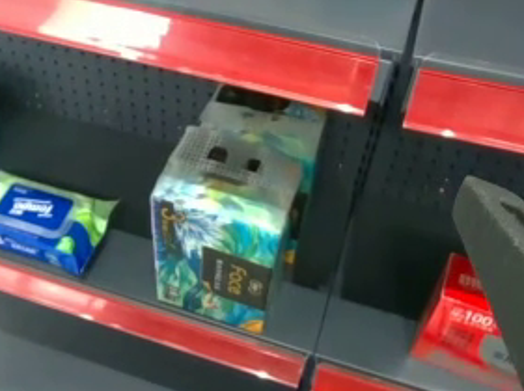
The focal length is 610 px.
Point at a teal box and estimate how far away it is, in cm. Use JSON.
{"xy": [228, 183], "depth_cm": 60.5}
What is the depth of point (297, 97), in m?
0.425
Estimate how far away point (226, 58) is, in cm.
43.0
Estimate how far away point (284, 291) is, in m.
0.758
